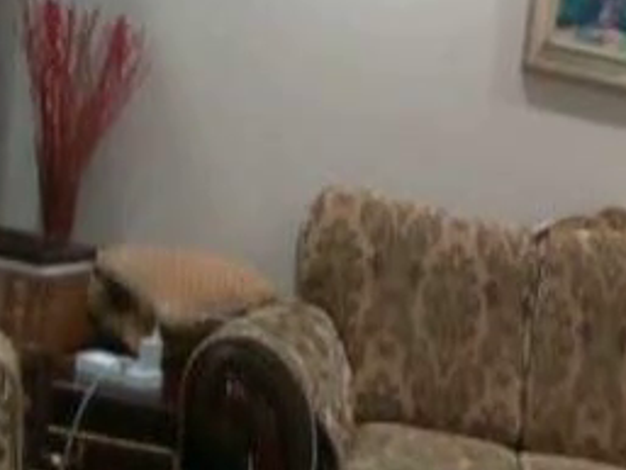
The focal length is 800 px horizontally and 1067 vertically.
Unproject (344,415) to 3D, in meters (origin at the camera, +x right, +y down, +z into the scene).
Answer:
(0.092, 0.358, 2.124)

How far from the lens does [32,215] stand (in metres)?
2.874

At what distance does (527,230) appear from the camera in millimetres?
2424

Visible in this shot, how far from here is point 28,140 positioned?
2.885 m

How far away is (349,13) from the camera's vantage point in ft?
8.866

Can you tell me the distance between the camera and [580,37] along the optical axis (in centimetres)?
258.3

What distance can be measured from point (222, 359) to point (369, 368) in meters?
0.590

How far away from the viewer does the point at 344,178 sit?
2708 millimetres

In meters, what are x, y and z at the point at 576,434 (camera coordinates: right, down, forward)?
(0.777, 0.441, 2.230)

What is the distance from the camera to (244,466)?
1.883 metres

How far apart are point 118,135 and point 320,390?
1213 millimetres

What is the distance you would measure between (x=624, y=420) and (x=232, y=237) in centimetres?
135.9

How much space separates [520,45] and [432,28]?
0.978 feet

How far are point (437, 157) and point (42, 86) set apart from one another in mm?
1219

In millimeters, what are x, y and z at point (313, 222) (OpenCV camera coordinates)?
(13, -29, 2454)

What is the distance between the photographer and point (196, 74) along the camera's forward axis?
278.5 centimetres

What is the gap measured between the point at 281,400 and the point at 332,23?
3.902ft

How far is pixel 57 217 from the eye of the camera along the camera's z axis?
2675 millimetres
